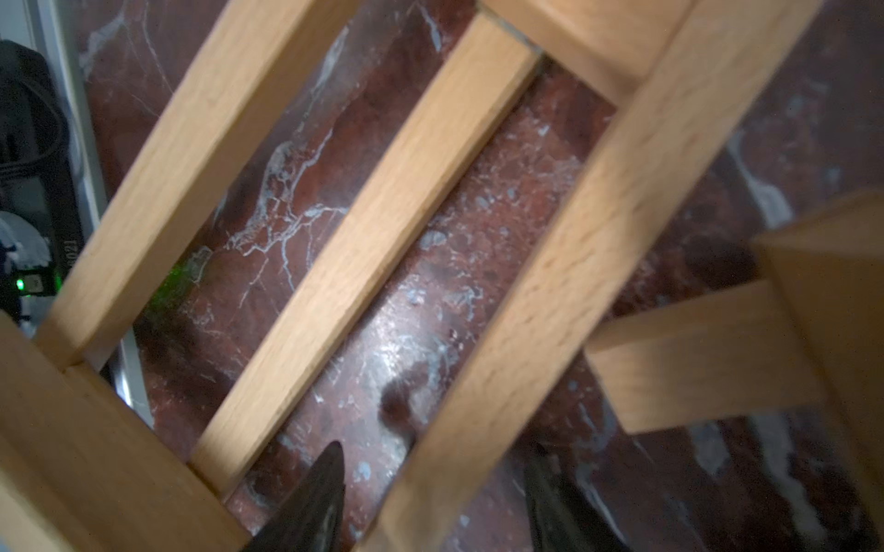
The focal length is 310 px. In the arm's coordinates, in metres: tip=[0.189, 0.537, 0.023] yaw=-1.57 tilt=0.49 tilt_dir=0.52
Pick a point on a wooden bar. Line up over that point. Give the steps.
Wooden bar: pixel (486, 73)
Where the gripper would land: (433, 455)
Error right in the image ~ 0.016 m
Error up in the image ~ 0.101 m
Image right, in the arm's axes = (cos(yaw), sin(yaw)) = (cos(-1.57), sin(-1.57)) = (0.001, -1.000)
Image up, in the arm's axes = (-sin(yaw), cos(yaw)) = (1.000, 0.001)
Move = error right * image right + error up * image up = 0.016 * (0.001, -1.000) + 0.101 * (1.000, 0.001) = (0.101, -0.016) m
New position = tip + move = (0.189, 0.537) + (0.101, -0.016) = (0.290, 0.521) m
Length of the move = sqrt(0.101**2 + (-0.016)**2) = 0.102 m
Lined up to begin with (within 0.02 m)? 0.102 >= 0.02, so no
